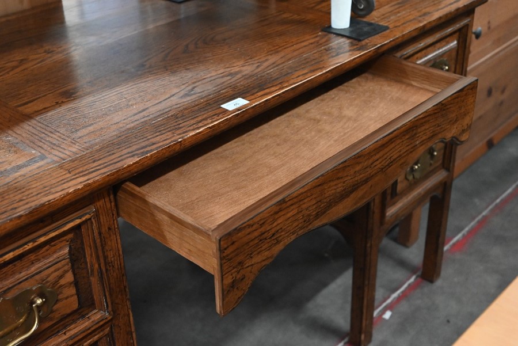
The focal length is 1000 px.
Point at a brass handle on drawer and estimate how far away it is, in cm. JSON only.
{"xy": [422, 164], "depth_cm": 222.4}
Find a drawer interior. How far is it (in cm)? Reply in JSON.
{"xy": [294, 168], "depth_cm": 174.0}
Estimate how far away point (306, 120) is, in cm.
187.7
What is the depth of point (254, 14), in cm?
209.5
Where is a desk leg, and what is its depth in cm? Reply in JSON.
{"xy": [438, 223], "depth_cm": 238.3}
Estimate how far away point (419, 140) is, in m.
1.806
